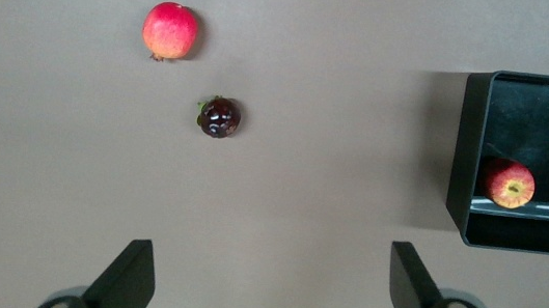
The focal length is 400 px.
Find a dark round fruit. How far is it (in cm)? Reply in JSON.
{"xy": [218, 118], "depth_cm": 58.5}
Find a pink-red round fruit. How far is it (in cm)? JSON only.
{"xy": [170, 23], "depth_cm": 54.8}
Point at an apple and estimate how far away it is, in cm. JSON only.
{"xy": [506, 180], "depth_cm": 56.6}
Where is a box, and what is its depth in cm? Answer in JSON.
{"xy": [534, 120], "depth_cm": 61.5}
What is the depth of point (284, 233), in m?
0.66
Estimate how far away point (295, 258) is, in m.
0.67
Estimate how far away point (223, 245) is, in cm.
67.1
